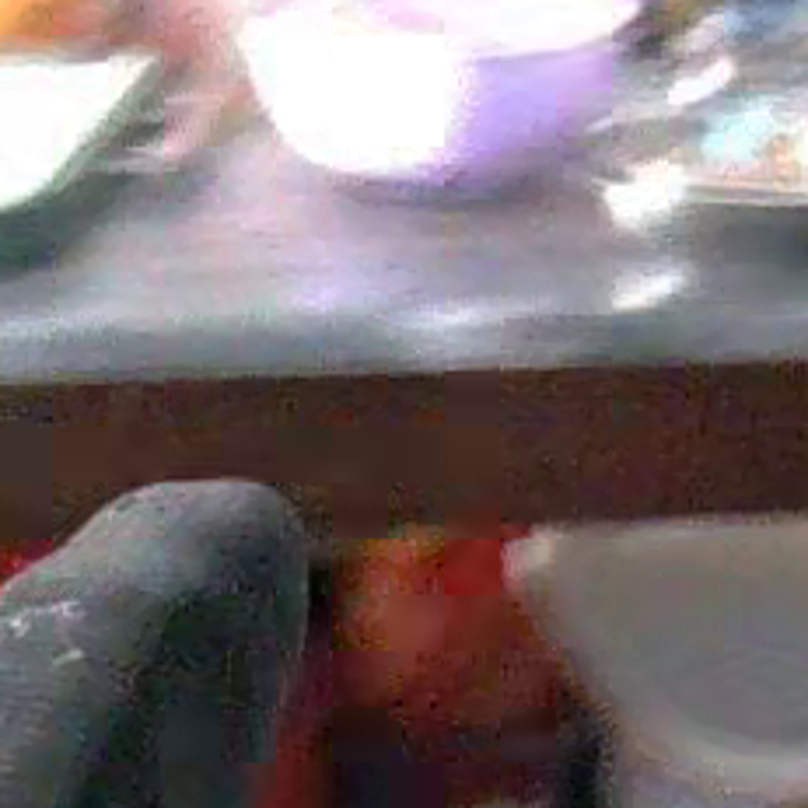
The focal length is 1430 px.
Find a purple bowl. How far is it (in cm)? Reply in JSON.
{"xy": [414, 89], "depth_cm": 50.6}
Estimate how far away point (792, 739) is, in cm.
92.8
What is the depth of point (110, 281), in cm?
46.6
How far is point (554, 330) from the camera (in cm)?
44.7
